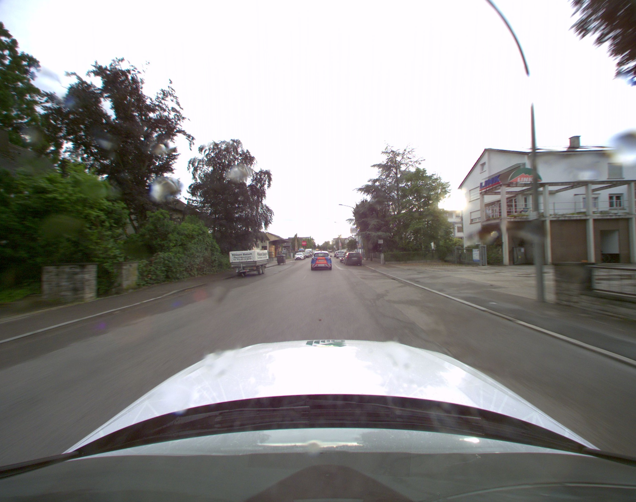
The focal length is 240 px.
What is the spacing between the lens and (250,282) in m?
13.3

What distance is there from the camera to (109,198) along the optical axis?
1112 centimetres

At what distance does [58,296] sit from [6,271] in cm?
211

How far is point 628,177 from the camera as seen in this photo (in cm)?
2152

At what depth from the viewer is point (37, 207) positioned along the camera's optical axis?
8303 mm

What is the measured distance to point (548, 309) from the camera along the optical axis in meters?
5.72

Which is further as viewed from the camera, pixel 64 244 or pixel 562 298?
pixel 64 244

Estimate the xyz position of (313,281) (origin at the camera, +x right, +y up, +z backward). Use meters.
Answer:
(-0.43, -1.62, -12.15)

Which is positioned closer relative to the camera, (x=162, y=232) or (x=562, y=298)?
(x=562, y=298)

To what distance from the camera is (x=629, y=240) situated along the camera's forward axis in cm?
1889

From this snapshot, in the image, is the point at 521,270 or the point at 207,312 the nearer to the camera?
the point at 207,312

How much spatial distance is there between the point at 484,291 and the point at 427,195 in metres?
17.1

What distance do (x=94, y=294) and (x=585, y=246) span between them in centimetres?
3106

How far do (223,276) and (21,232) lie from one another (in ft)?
31.0

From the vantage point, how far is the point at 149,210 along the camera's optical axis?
15.4 m

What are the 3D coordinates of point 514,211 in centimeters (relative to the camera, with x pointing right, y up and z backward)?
(1823, 359, -2255)

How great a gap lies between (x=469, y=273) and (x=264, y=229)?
17.9m

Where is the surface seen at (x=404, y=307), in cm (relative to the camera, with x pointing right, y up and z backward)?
(222, -155, -643)

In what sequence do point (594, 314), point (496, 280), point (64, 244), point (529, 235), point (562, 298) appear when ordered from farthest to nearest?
point (529, 235)
point (496, 280)
point (64, 244)
point (562, 298)
point (594, 314)

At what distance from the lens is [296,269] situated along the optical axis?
2112 centimetres

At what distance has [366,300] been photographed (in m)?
7.29

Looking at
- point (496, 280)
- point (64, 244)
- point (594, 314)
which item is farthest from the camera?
point (496, 280)

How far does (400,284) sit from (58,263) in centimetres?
1400
